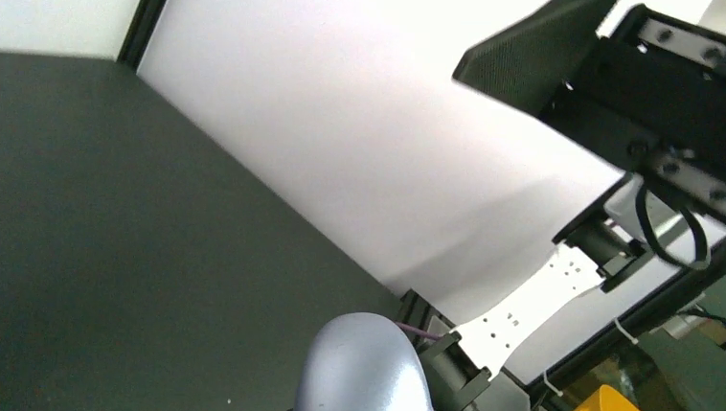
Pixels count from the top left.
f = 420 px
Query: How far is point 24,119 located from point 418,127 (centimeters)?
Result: Straight-line distance, point 24,119 to point 418,127: 56.4 centimeters.
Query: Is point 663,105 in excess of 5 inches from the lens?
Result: yes
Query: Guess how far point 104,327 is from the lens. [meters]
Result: Point 104,327 appears at a camera distance of 0.398 meters.
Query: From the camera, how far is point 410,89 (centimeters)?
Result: Point 410,89 lies at roughly 70.3 centimeters from the camera.
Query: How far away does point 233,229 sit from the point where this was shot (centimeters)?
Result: In camera coordinates, point 233,229 has a depth of 62.7 centimeters.
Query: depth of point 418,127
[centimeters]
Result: Along the camera's viewing axis, point 418,127 is 71.7 centimeters out.
